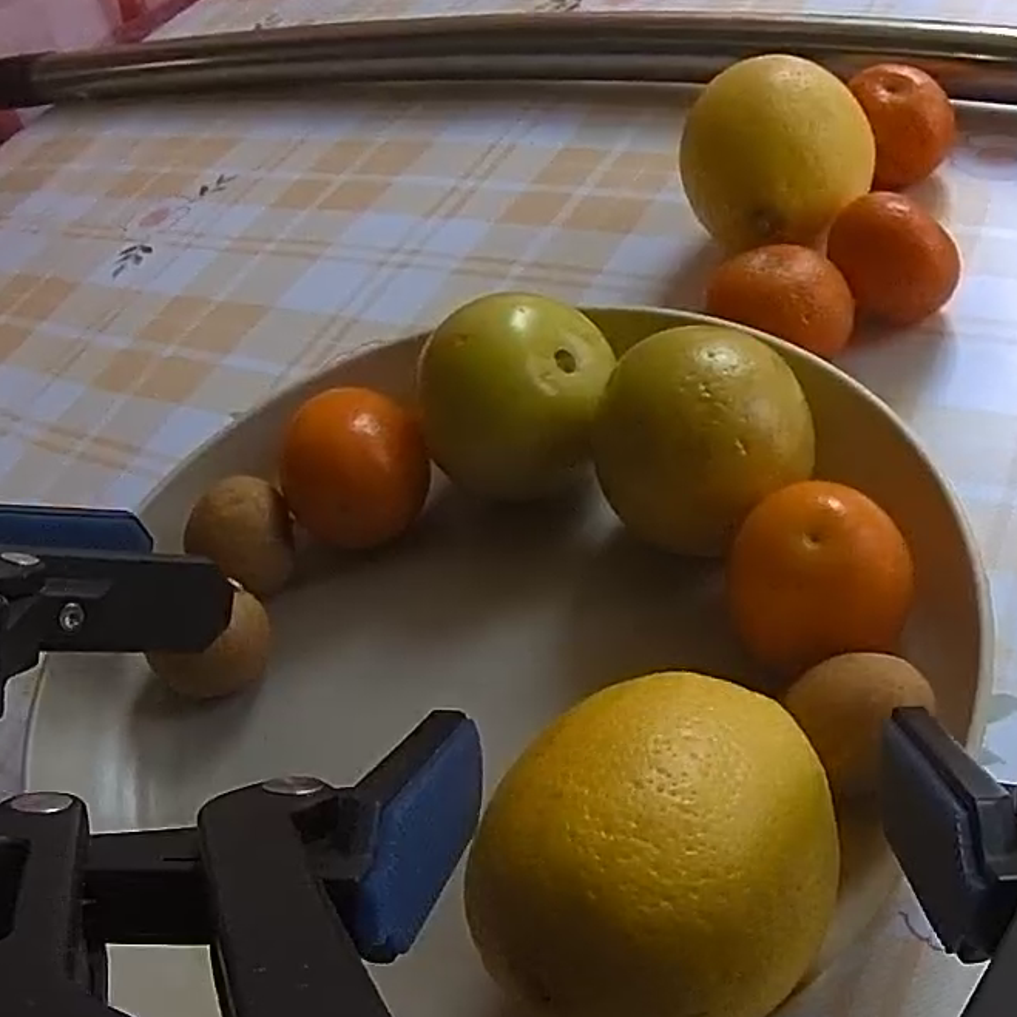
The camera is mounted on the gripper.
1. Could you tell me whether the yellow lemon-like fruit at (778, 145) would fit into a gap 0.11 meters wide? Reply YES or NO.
YES
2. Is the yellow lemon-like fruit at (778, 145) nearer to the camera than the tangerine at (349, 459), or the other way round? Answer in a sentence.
Of the tangerine at (349, 459) and the yellow lemon-like fruit at (778, 145), nearest the camera position is the tangerine.
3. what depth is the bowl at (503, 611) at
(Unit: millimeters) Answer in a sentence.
Measured from the camera, the bowl at (503, 611) is 248 millimeters away.
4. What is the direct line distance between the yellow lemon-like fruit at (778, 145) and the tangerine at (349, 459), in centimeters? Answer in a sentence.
Taking depth into account, the yellow lemon-like fruit at (778, 145) and the tangerine at (349, 459) are 13.8 centimeters apart.
